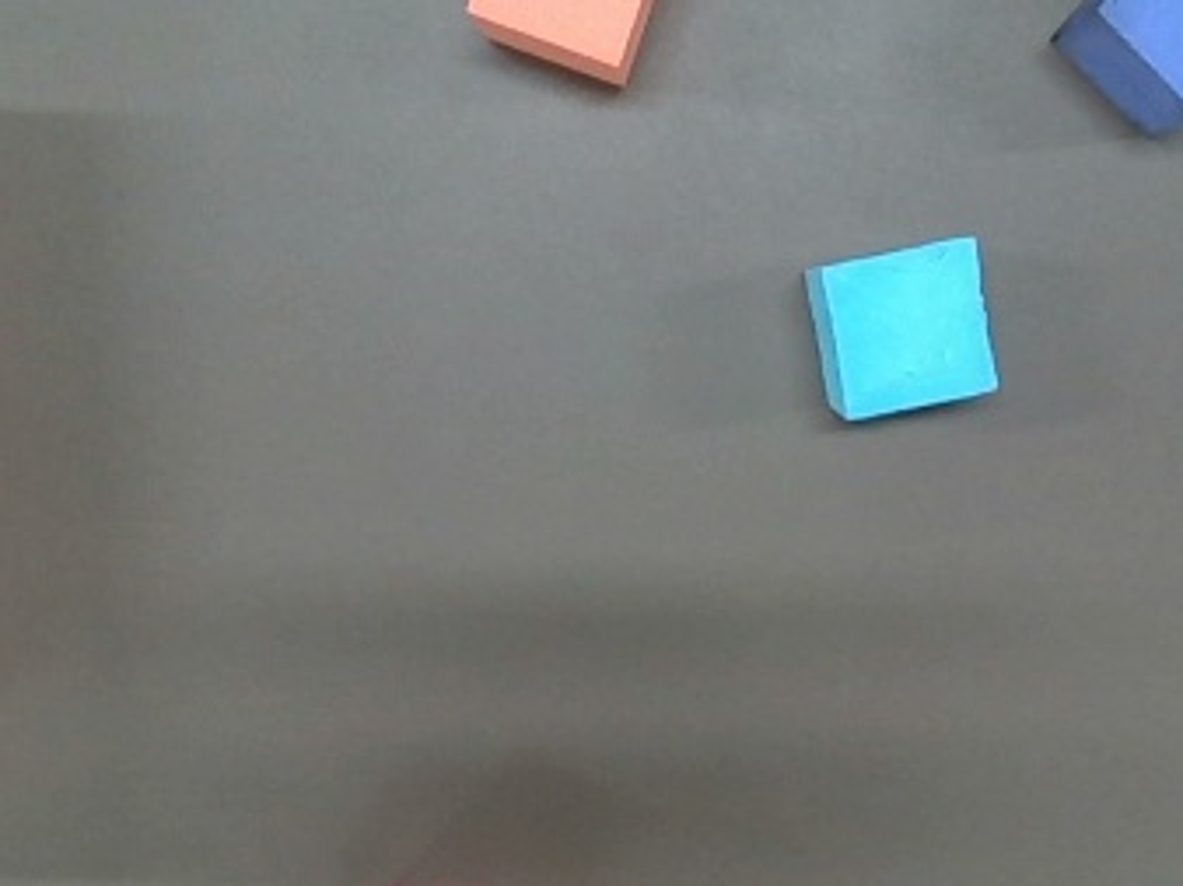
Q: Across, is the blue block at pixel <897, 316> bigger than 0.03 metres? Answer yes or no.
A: yes
